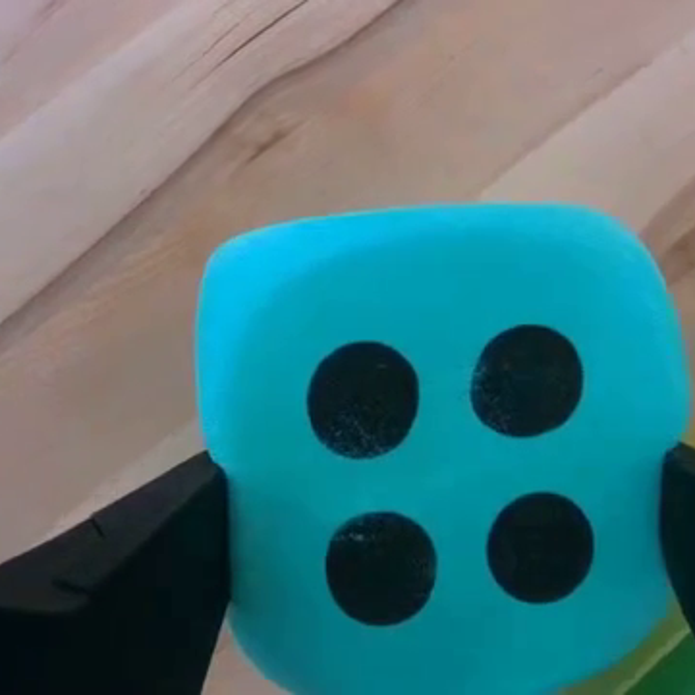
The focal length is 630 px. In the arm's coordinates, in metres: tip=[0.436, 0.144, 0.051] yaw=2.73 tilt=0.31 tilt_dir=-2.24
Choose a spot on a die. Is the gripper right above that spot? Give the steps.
Die: at (441, 369)
Where the gripper would land: (451, 461)
Offset right in the image ≈ -0.004 m
Offset up in the image ≈ 0.017 m
Image right, in the arm's axes = (cos(yaw), sin(yaw)) = (cos(2.73), sin(2.73)) = (-0.916, 0.400)
Image up, in the arm's axes = (-sin(yaw), cos(yaw)) = (-0.400, -0.916)
Move = offset right × image right + offset up × image up = -0.004 × (-0.916, 0.400) + 0.017 × (-0.400, -0.916) = (-0.003, -0.017) m
New position = tip + move = (0.436, 0.144) + (-0.003, -0.017) = (0.433, 0.127) m
Length of the move = √((-0.003)² + (-0.017)²) = 0.017 m
Lined up (within 0.02 m)? 0.017 < 0.02, so yes
